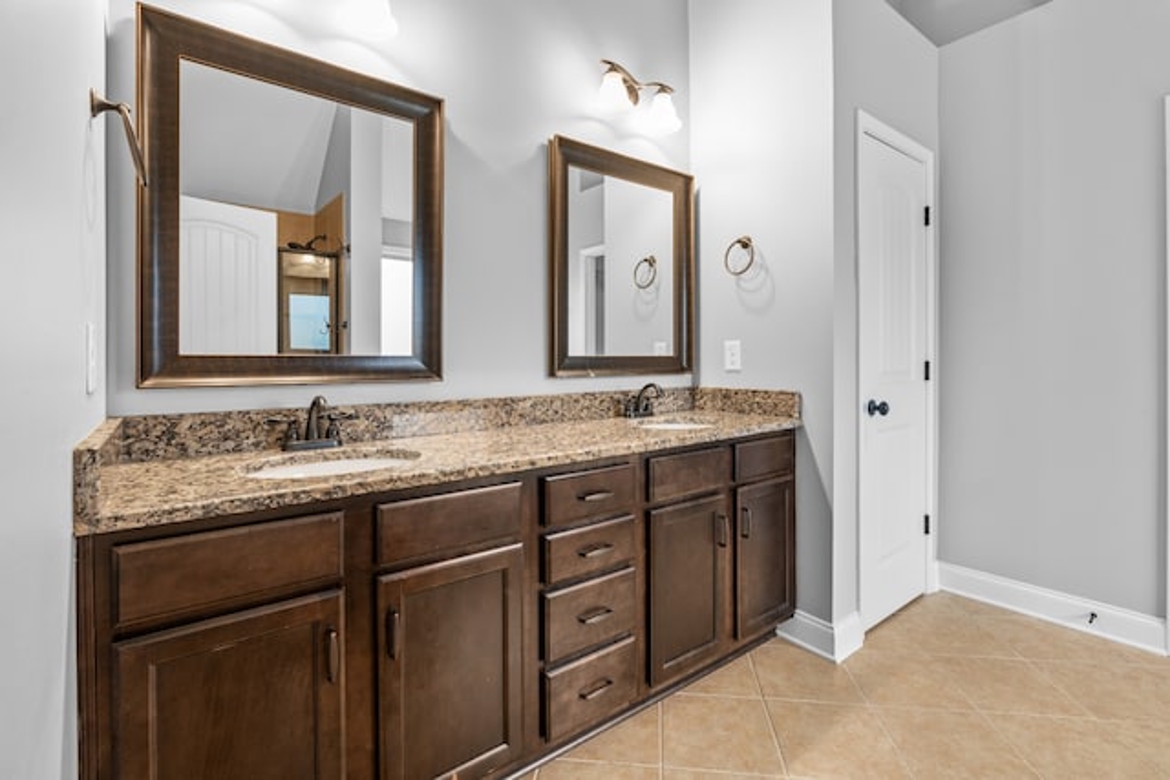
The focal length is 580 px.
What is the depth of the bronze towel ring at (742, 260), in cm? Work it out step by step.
Edge pixels: (740, 236), (740, 277)
Actual size ≈ 17.5 cm
Size in pixels = 277 - 236 = 41 px
Distance from the camera = focal length × actual size / size in pixels = 580 × 17.5 / 41 = 247.6 cm
